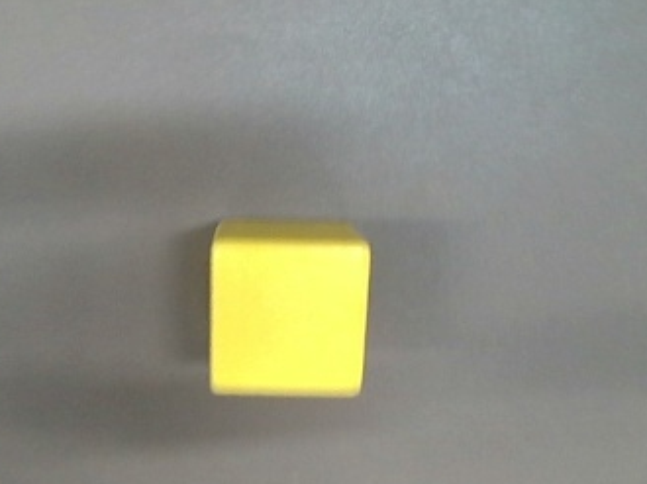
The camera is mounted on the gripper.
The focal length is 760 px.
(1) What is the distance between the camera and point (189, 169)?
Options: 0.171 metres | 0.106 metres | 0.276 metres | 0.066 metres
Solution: 0.276 metres
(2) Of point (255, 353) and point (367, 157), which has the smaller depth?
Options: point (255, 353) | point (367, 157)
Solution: point (255, 353)
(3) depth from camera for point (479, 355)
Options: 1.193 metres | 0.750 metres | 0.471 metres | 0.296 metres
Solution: 0.296 metres
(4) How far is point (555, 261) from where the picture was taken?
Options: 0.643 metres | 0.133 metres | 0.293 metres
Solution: 0.293 metres
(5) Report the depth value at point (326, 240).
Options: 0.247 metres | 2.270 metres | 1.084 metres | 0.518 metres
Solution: 0.247 metres
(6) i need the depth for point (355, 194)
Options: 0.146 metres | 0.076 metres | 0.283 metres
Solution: 0.283 metres
